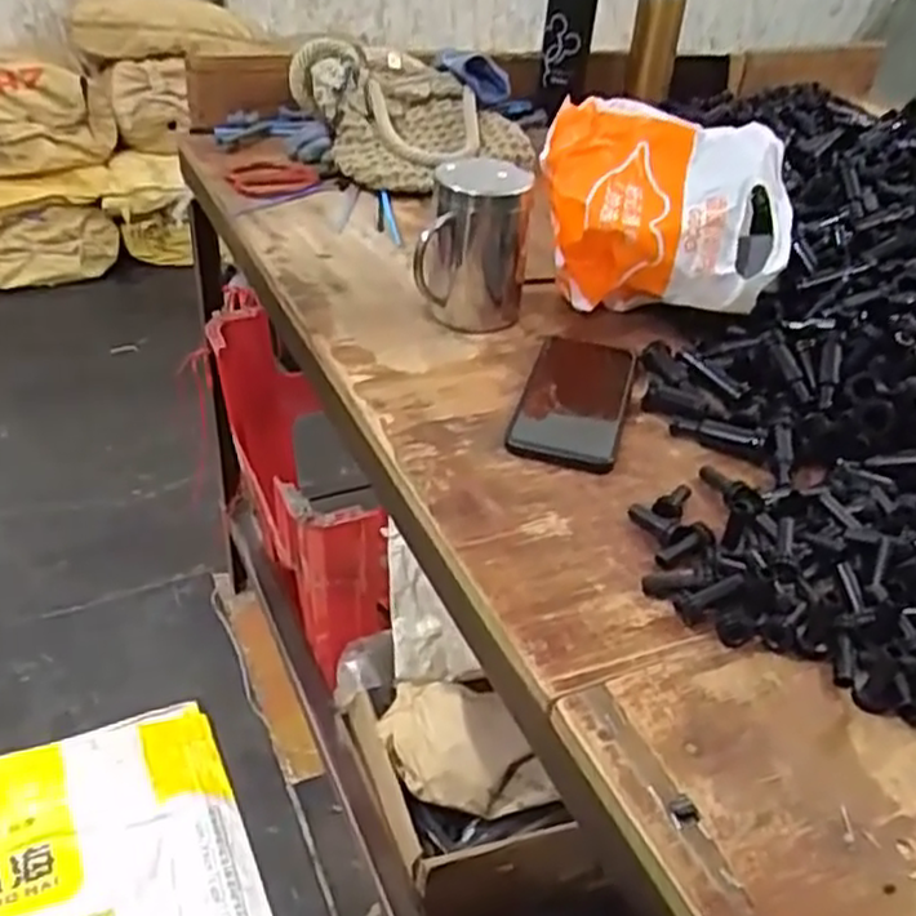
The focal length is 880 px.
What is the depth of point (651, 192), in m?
0.660
